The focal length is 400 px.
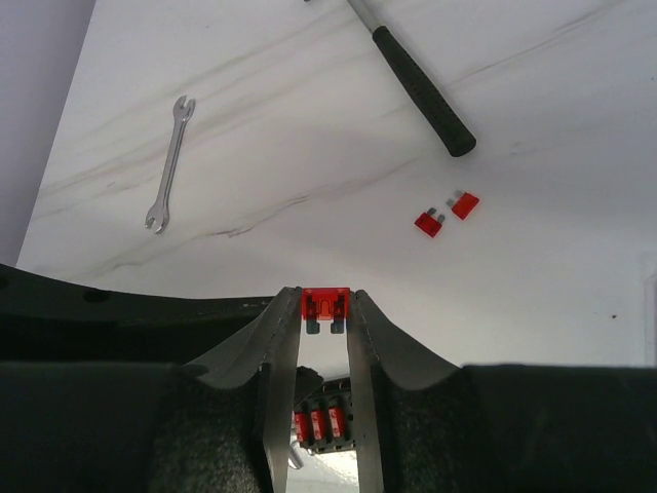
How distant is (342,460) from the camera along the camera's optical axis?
1.022 ft

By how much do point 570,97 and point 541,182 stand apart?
0.06 meters

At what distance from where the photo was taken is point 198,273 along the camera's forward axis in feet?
1.35

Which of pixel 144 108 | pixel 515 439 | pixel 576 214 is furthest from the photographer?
pixel 144 108

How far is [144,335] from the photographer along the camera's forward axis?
156mm

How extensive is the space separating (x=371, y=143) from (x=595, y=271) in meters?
0.19

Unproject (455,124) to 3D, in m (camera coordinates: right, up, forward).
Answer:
(0.091, 0.092, 0.297)

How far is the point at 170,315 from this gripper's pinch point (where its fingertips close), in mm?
58

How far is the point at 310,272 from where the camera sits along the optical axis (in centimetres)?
35.0

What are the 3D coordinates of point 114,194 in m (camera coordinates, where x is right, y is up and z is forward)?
(-0.270, 0.068, 0.498)

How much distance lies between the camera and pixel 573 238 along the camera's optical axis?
26.3 centimetres

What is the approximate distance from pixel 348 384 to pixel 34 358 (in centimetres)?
21.0

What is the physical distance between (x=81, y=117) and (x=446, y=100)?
0.51 metres

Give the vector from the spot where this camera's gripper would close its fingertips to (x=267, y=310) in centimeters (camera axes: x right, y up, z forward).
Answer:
(-1.3, 0.0, -3.4)

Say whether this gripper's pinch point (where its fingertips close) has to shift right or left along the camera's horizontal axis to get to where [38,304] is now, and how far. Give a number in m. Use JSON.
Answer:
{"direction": "left", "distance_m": 0.099}

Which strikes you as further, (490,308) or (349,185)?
(349,185)

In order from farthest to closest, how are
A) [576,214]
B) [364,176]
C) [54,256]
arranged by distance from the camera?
[54,256]
[364,176]
[576,214]

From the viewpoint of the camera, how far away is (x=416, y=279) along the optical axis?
307 millimetres

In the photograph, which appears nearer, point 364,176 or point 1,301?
point 1,301

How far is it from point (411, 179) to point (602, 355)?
17.6cm

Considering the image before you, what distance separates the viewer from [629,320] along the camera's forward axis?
0.24 m

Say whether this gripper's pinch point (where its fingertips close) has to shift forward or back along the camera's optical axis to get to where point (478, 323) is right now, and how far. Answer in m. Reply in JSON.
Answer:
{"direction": "forward", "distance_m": 0.133}

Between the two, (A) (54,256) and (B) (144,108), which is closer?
(B) (144,108)

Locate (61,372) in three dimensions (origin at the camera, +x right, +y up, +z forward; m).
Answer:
(-0.023, -0.010, 0.033)

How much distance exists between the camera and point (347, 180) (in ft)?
1.14

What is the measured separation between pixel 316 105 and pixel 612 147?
236 millimetres

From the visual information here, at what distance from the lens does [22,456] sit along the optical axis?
1.14 inches
